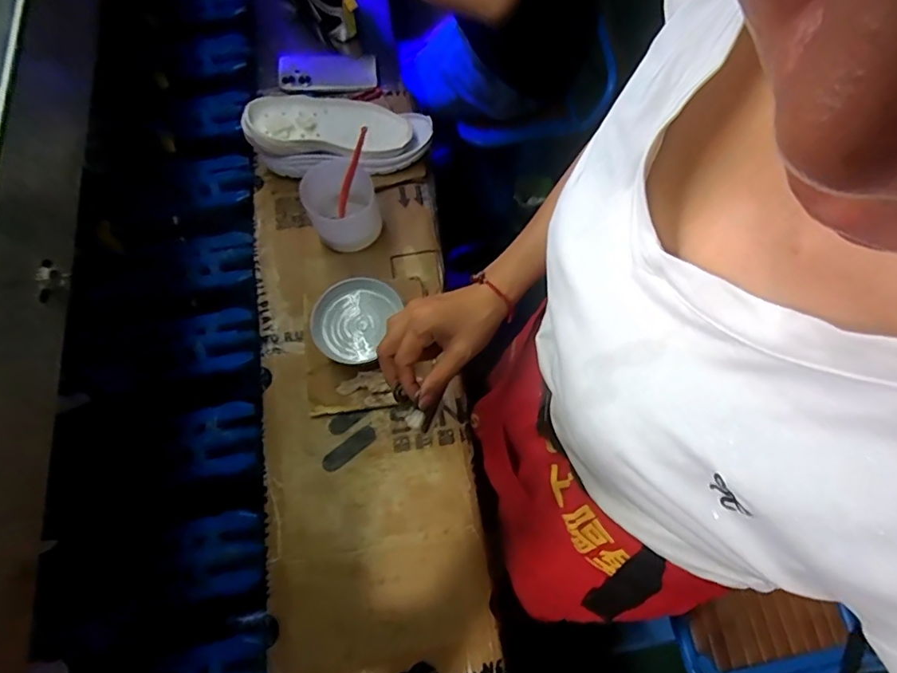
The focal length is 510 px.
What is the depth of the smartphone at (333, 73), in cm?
83.5
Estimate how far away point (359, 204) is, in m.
0.673
